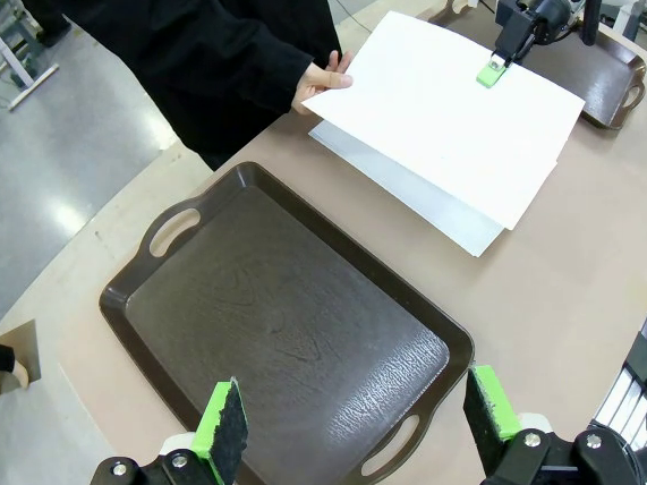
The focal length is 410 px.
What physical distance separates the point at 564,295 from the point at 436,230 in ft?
0.61

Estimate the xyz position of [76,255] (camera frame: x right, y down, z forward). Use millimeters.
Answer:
(-1110, 52, 1611)

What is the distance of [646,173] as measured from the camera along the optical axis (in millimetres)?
505

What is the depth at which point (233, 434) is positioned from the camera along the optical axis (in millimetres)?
115

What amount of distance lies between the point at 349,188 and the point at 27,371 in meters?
1.71

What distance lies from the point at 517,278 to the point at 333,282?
0.23 meters

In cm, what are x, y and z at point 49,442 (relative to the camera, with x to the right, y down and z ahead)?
(-112.4, 80.4, 125.8)

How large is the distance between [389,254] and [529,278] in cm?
17.9

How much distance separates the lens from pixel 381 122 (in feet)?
1.65

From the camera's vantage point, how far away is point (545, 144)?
1.383ft

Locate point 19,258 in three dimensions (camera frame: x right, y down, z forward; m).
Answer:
(-1.537, 0.072, 1.671)

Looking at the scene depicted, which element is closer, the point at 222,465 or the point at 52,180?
the point at 222,465

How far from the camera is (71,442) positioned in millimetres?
1248

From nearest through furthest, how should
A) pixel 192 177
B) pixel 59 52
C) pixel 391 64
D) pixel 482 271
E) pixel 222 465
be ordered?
pixel 222 465 → pixel 482 271 → pixel 391 64 → pixel 192 177 → pixel 59 52

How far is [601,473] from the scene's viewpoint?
6.7 cm

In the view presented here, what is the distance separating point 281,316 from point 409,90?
12.88 inches

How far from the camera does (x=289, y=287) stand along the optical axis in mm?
485

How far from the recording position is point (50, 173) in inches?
74.45

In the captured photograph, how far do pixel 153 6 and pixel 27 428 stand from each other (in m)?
1.75

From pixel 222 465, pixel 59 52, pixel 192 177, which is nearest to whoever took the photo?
pixel 222 465

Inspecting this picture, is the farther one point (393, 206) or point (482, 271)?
point (393, 206)

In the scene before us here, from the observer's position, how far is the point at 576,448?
0.08 metres

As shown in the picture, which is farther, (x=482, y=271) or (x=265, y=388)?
(x=482, y=271)
